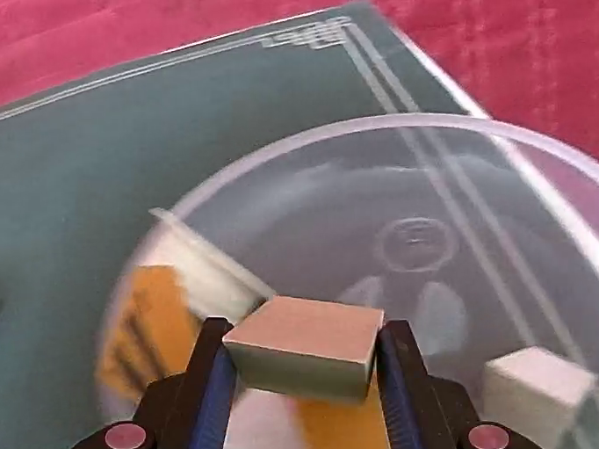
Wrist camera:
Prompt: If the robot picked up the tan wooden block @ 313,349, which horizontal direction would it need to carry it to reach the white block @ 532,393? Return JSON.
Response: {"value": "right"}

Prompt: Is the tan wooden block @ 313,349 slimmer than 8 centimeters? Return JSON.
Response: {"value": true}

